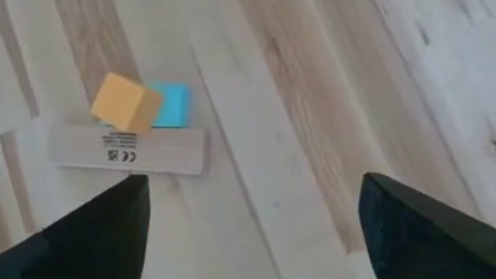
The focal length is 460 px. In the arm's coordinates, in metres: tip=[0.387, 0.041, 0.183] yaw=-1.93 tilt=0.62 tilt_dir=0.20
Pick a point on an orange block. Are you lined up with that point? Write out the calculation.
Orange block: at (121, 103)
Spot straight below the gripper: (339, 191)
Error right in the picture ≈ -0.124 m
Error up in the picture ≈ 0.054 m
Picture right, in the arm's axes = (cos(yaw), sin(yaw)) = (cos(-1.93), sin(-1.93)) = (-0.352, -0.936)
Picture up, in the arm's axes = (-sin(yaw), cos(yaw)) = (0.936, -0.352)
Move = error right × picture right + error up × picture up = -0.124 × (-0.352, -0.936) + 0.054 × (0.936, -0.352) = (0.094, 0.097) m
New position = tip + move = (0.387, 0.041) + (0.094, 0.097) = (0.481, 0.138) m
Length of the move = √(0.094² + 0.097²) = 0.135 m
Lined up (within 0.02 m)? 0.135 ≥ 0.02, so no
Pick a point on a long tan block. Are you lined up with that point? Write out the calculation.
Long tan block: at (127, 148)
Spot straight below the gripper: (339, 191)
Error right in the picture ≈ -0.139 m
Error up in the picture ≈ 0.029 m
Picture right, in the arm's axes = (cos(yaw), sin(yaw)) = (cos(-1.93), sin(-1.93)) = (-0.352, -0.936)
Picture up, in the arm's axes = (-sin(yaw), cos(yaw)) = (0.936, -0.352)
Move = error right × picture right + error up × picture up = -0.139 × (-0.352, -0.936) + 0.029 × (0.936, -0.352) = (0.076, 0.120) m
New position = tip + move = (0.387, 0.041) + (0.076, 0.120) = (0.463, 0.161) m
Length of the move = √(0.076² + 0.120²) = 0.142 m
Lined up (within 0.02 m)? 0.142 ≥ 0.02, so no
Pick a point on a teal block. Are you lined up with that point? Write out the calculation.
Teal block: at (169, 103)
Spot straight below the gripper: (339, 191)
Error right in the picture ≈ -0.107 m
Error up in the picture ≈ 0.058 m
Picture right, in the arm's axes = (cos(yaw), sin(yaw)) = (cos(-1.93), sin(-1.93)) = (-0.352, -0.936)
Picture up, in the arm's axes = (-sin(yaw), cos(yaw)) = (0.936, -0.352)
Move = error right × picture right + error up × picture up = -0.107 × (-0.352, -0.936) + 0.058 × (0.936, -0.352) = (0.092, 0.080) m
New position = tip + move = (0.387, 0.041) + (0.092, 0.080) = (0.479, 0.121) m
Length of the move = √(0.092² + 0.080²) = 0.122 m
Lined up (within 0.02 m)? 0.122 ≥ 0.02, so no
